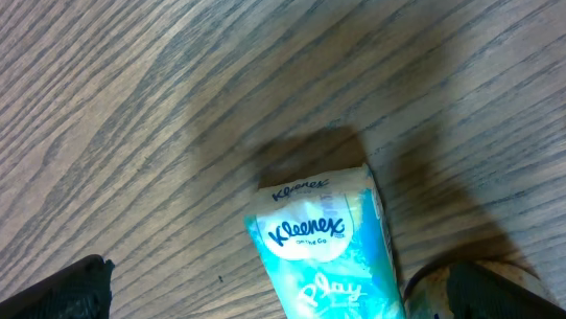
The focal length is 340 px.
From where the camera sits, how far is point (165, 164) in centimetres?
16.2

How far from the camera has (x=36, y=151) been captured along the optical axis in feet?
0.563

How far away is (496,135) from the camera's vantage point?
13.1 cm

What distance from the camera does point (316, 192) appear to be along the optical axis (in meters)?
0.129

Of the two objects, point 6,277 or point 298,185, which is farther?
point 6,277

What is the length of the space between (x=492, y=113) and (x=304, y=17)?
0.081 m

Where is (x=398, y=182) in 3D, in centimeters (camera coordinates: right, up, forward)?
(5.0, -1.0, 14.5)

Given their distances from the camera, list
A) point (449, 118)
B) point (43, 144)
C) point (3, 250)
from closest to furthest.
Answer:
point (449, 118) → point (43, 144) → point (3, 250)

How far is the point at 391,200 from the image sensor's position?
15.0cm

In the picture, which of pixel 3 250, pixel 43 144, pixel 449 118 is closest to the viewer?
pixel 449 118

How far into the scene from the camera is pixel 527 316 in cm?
6.5

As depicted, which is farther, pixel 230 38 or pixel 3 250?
pixel 3 250

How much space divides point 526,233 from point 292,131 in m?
0.111

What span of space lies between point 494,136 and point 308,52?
0.263 ft

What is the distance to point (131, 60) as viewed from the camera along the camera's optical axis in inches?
5.65

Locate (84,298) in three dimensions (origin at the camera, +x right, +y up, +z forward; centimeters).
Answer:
(-4.9, -3.4, 8.4)

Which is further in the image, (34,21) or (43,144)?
(43,144)

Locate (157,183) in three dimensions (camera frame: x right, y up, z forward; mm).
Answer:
(-62, -12, 167)

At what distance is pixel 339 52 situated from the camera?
12.8 cm

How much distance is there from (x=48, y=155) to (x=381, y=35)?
0.552ft

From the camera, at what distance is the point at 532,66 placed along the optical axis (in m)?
0.119

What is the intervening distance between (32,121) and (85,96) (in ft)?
0.114

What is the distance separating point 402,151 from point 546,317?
84mm
